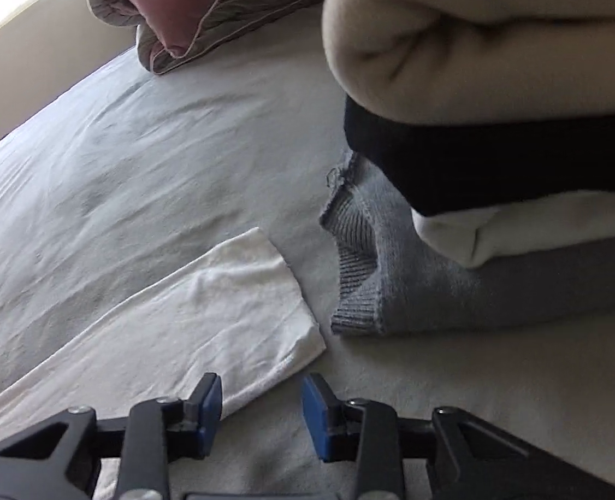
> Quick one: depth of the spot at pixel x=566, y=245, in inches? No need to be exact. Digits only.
5
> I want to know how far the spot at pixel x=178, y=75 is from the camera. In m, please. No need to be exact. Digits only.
0.58
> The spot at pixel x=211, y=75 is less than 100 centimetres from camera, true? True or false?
True
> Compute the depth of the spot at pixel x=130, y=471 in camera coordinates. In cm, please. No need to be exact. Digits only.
6
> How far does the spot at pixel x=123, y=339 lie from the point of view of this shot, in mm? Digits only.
211
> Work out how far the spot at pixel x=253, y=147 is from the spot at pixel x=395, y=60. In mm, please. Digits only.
223
